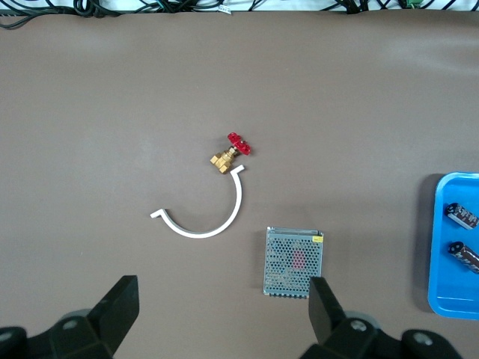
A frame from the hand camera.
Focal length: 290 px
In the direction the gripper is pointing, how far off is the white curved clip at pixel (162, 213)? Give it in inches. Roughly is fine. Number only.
15
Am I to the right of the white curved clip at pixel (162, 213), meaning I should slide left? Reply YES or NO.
YES
